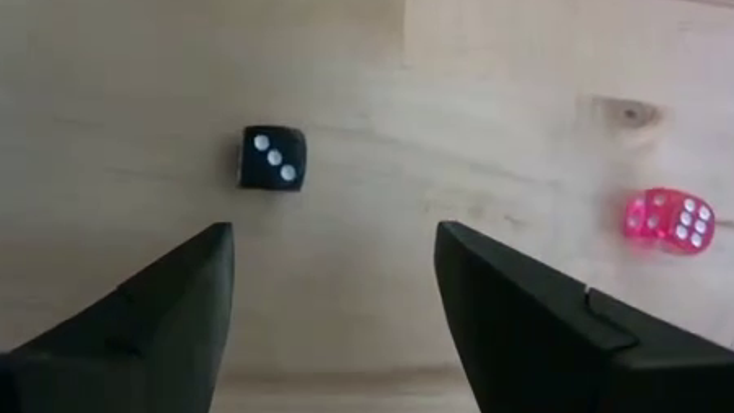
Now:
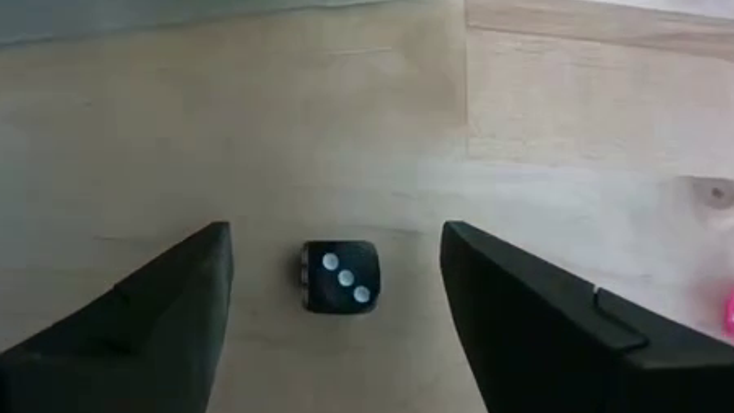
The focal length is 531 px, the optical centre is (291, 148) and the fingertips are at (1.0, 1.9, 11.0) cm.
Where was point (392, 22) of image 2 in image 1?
out of view
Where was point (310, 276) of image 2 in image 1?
[244, 158]
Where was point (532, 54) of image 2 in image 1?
out of view
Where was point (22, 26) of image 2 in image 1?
out of view
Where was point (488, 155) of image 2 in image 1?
[421, 67]
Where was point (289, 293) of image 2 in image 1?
[224, 175]
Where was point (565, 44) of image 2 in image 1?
out of view
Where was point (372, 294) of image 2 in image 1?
[298, 173]
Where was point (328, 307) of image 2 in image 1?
[258, 184]
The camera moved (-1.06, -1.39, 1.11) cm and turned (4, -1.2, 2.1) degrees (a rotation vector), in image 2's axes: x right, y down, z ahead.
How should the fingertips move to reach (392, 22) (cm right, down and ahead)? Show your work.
Same point in image 1: out of view, so can't triangulate
Depth ≈ 12.3 cm
Right of the camera = (x − centre x) × depth / focal length = (392 − 291) × 12.3 / 531 = 2.3 cm
Down from the camera = (y − centre y) × depth / focal length = (22 − 148) × 12.3 / 531 = -2.9 cm
From the fingertips = (right, down, depth) − fingertips = (2.3, -2.9, 12.3) − (1.0, 1.9, 11.0) = (1.3, -4.8, 1.3) cm
Between the fingers? no
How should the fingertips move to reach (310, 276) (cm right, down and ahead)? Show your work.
Same point in image 1: (244, 158)
Lens distortion: small
With the camera's turn undone = (244, 158) rotated by (-4, 1.2, -2.1) degrees = (256, 197)
Shift in y = 197 − 276 = -79 px
Pixels from centre = 197 − 148 = 49 px
Depth = (focal length × move down − pixels from centre × move ahead) / shift = (531 × (-1.39) − 49 × 1.11) / (-79) = (-738.09 − 54.39) / (-79) = -792.48 / (-79) = 10.0 cm
Right of the camera = (x − centre x) × depth / focal length = (310 − 291) × 10.0 / 531 = 0.4 cm
Down from the camera = (y − centre y) × depth / focal length = (276 − 148) × 10.0 / 531 = 2.4 cm
From the fingertips = (right, down, depth) − fingertips = (0.4, 2.4, 10.0) − (1.0, 1.9, 11.0) = (-0.6, 0.5, -1.0) cm
Between the fingers? yes
